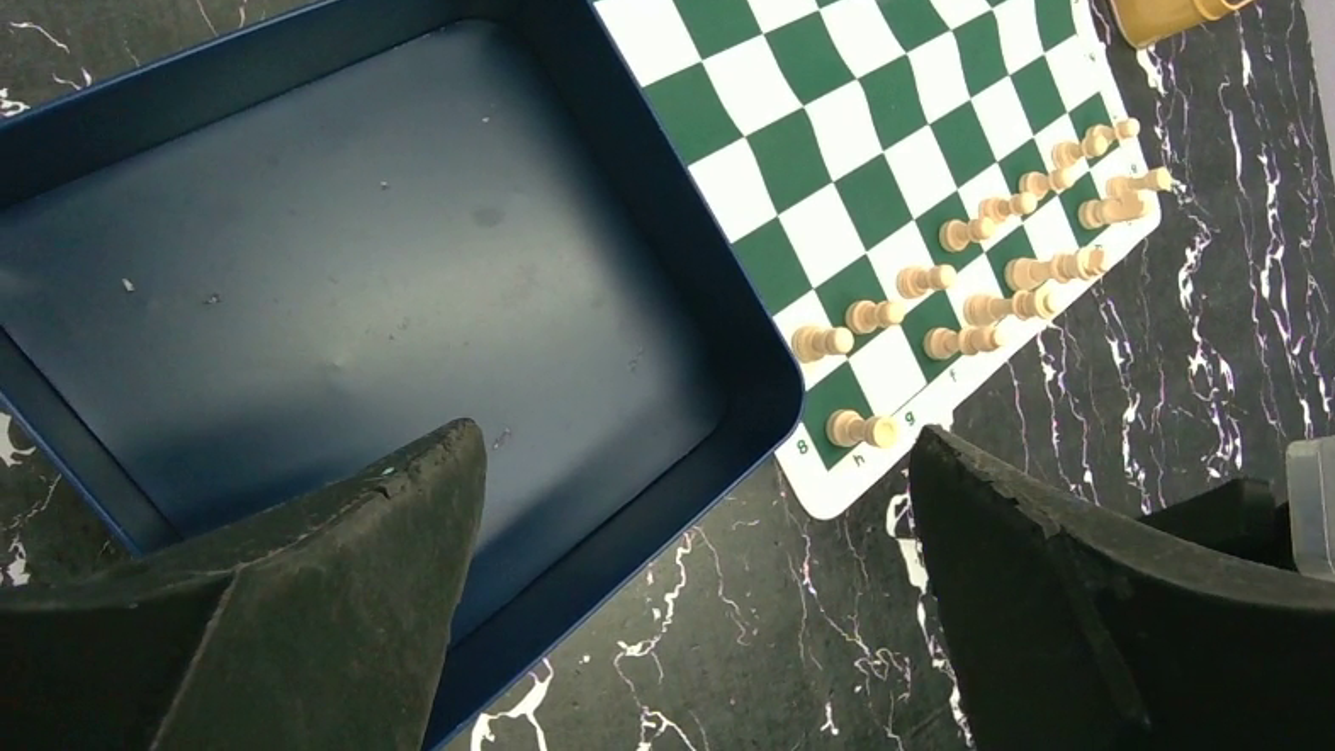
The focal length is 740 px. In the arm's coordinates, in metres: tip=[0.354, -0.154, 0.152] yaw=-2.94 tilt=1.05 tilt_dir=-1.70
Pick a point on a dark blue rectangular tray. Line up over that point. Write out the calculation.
Dark blue rectangular tray: pixel (383, 197)
Where the gripper would land: (514, 424)
Gap right in the picture ≈ -0.048 m
Gap up in the picture ≈ 0.077 m
Picture right, in the arm's axes = (cos(yaw), sin(yaw)) = (cos(-2.94), sin(-2.94)) = (-0.980, -0.200)
Picture up, in the arm's axes = (-sin(yaw), cos(yaw)) = (0.200, -0.980)
Move = gap right × picture right + gap up × picture up = -0.048 × (-0.980, -0.200) + 0.077 × (0.200, -0.980) = (0.062, -0.066) m
Goal = tip + move = (0.354, -0.154) + (0.062, -0.066) = (0.416, -0.220) m
Distance to move = √(0.062² + (-0.066)²) = 0.091 m
Lined up before the move (within 0.02 m)? 0.091 ≥ 0.02, so no
